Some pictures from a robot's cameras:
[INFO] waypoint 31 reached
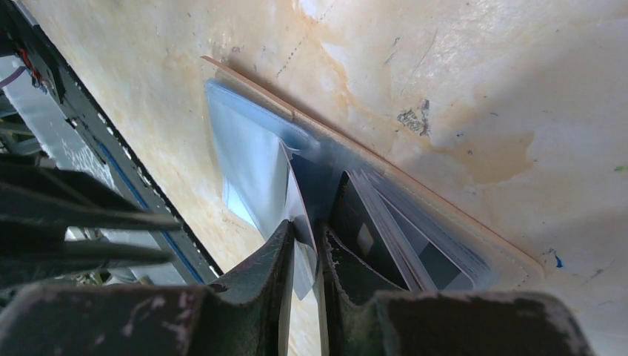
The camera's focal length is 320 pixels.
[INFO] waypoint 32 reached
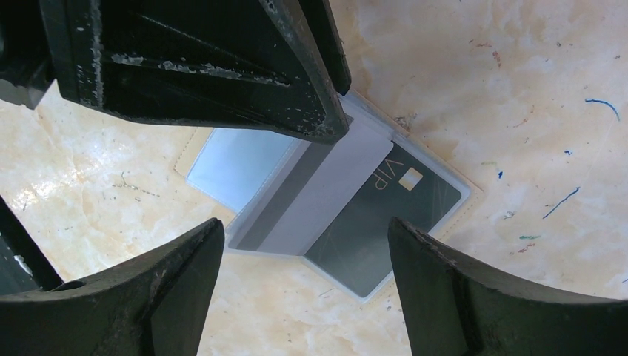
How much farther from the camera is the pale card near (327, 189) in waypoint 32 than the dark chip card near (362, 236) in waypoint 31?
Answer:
0.057 m
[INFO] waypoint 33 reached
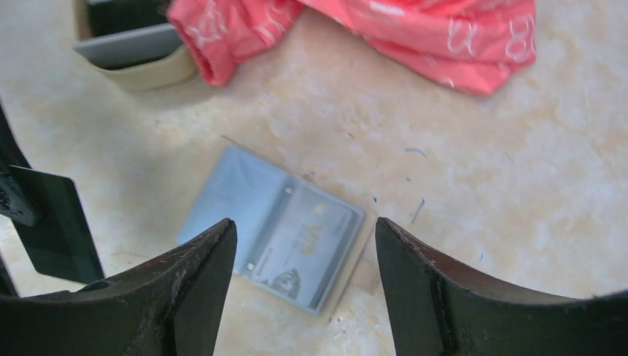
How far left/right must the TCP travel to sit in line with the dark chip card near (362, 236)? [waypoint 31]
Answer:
right by 0.022 m
